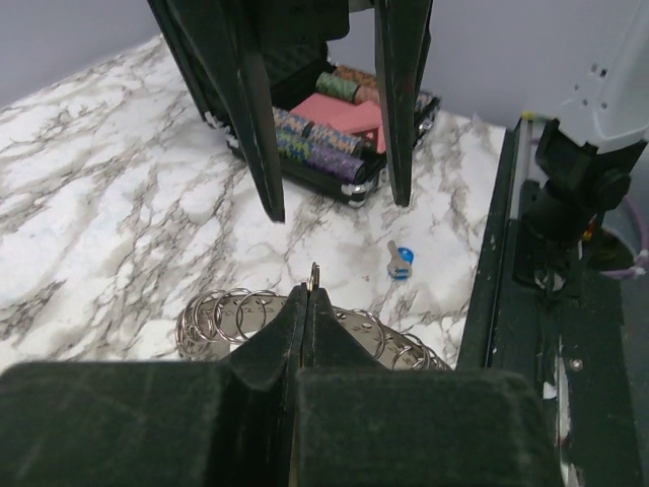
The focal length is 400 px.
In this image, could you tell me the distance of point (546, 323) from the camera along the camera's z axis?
40.1 centimetres

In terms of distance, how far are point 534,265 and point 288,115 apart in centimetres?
36.6

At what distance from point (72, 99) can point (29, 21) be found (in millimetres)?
122

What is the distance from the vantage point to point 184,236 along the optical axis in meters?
0.44

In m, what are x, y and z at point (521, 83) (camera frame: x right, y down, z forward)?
(0.331, -0.280, 0.669)

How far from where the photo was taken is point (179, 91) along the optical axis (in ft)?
2.17

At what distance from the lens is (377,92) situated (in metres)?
0.62

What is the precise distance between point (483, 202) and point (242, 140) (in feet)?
1.51

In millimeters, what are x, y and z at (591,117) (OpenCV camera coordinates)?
(239, -119, 355)

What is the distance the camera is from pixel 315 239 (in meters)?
0.45

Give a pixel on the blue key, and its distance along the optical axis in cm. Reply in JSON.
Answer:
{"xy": [400, 261], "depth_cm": 43.8}

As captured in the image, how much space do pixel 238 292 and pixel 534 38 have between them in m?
0.60

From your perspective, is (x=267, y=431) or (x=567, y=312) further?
(x=567, y=312)

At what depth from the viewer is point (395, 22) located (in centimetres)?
11.6

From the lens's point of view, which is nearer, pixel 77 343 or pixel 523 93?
pixel 77 343

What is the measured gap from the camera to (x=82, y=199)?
0.47 meters

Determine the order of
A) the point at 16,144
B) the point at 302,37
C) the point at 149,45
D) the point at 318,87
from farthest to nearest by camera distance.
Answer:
the point at 149,45, the point at 318,87, the point at 16,144, the point at 302,37

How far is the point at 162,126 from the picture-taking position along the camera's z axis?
0.58m
